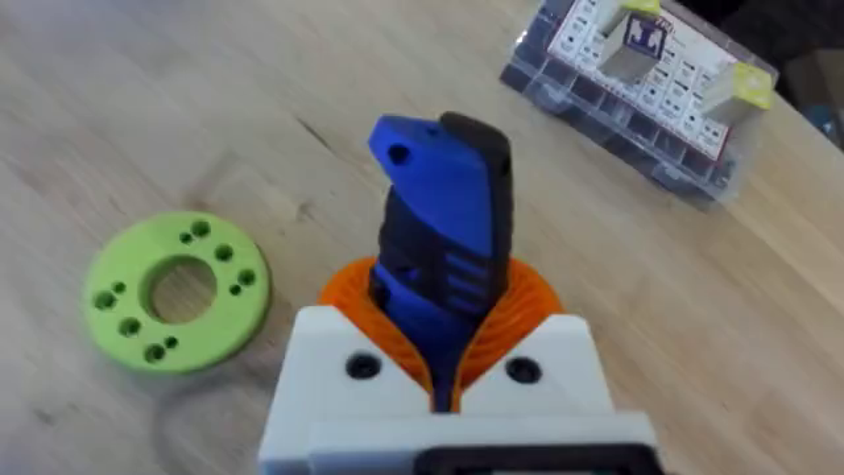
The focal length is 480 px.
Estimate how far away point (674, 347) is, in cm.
33.1
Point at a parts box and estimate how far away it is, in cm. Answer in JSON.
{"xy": [654, 86], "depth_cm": 32.9}
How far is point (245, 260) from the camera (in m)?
0.27
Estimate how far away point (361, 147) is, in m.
0.32
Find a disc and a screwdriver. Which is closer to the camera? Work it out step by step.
Disc: pixel (177, 290), depth ≈ 27.0 cm
Screwdriver: pixel (442, 251), depth ≈ 15.7 cm
Depths: 15.7 < 27.0
Closer: screwdriver
